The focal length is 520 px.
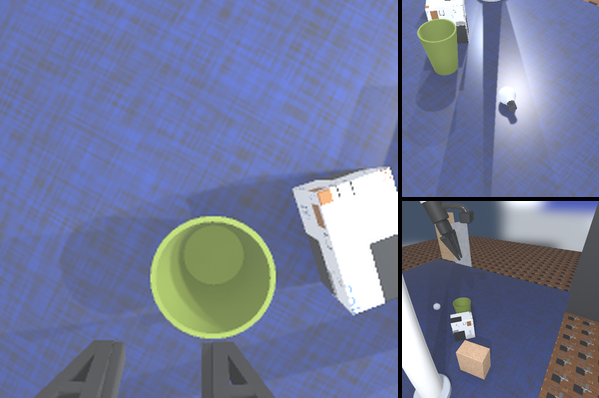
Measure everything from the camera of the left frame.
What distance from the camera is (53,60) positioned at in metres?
0.371

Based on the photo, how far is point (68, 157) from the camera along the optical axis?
1.228 ft

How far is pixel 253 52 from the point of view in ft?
1.202

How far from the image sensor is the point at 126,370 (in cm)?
38.0

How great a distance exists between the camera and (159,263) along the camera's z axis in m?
0.290

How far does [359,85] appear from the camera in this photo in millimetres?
365

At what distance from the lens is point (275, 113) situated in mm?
368

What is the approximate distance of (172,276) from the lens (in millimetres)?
327
